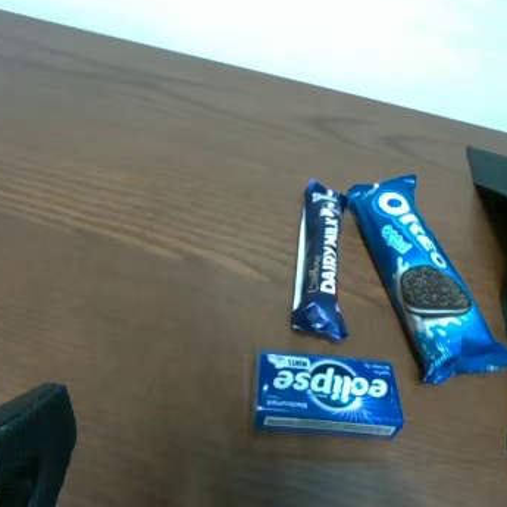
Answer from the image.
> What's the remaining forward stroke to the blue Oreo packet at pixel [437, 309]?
Around 16.8cm to go.
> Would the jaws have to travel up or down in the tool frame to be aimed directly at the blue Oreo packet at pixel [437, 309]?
Shift down.
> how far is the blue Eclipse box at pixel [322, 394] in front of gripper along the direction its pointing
11.5cm.
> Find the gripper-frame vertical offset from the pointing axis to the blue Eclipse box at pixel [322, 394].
It's 10.5cm down in the gripper's frame.
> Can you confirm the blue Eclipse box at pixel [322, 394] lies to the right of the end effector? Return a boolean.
true
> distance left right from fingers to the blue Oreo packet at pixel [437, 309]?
8.9cm right or so.
